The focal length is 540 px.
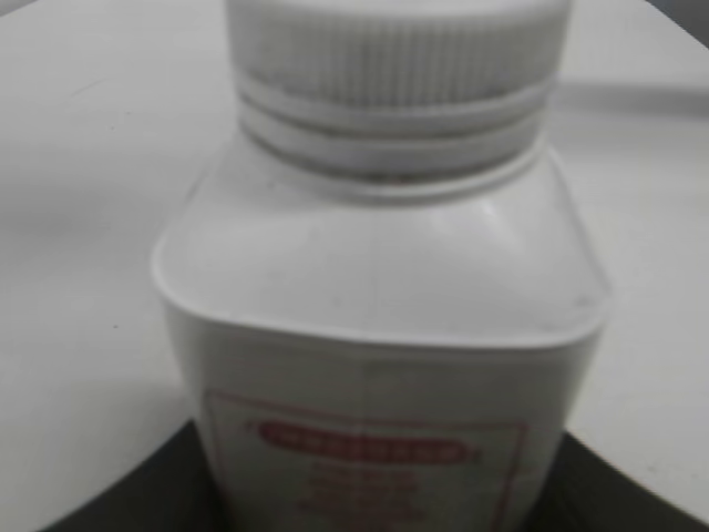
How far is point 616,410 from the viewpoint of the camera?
171 millimetres

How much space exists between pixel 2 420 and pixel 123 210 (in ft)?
0.331

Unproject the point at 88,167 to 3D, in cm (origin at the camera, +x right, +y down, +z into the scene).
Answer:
(-12.5, -3.9, 25.5)

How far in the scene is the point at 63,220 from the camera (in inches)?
8.89

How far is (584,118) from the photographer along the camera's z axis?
326 mm

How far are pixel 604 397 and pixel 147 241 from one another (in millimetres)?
177

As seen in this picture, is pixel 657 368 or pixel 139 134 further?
pixel 139 134

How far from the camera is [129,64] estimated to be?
33.5 centimetres

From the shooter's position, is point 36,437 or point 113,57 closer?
point 36,437

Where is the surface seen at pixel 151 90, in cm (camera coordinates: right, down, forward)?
(-11.9, -9.3, 31.6)

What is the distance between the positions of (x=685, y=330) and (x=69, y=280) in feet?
0.738

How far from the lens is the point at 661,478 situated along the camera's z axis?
6.11 inches

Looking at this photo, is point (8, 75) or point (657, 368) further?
point (8, 75)

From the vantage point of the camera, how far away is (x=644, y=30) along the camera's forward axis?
45.6 centimetres

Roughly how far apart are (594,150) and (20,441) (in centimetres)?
28.7

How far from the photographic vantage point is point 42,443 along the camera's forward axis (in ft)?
0.508

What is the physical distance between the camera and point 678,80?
38.0 centimetres

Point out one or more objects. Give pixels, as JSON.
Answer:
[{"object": "bottle", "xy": [382, 333]}, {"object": "cap", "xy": [393, 50]}]
